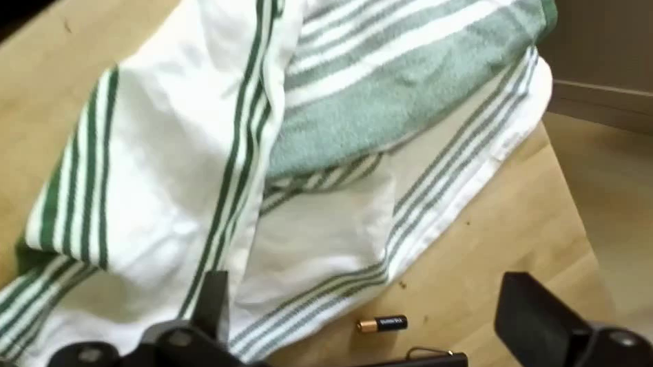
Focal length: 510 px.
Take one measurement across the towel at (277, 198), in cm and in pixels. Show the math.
Actual size ≈ 26.9 cm
Edges: (136, 52), (372, 297)
Apparent size = sqrt((372 - 136)^2 + (297 - 52)^2) = 340 px
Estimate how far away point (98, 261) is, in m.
0.34
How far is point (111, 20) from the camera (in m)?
0.35
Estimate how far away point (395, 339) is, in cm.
50.9
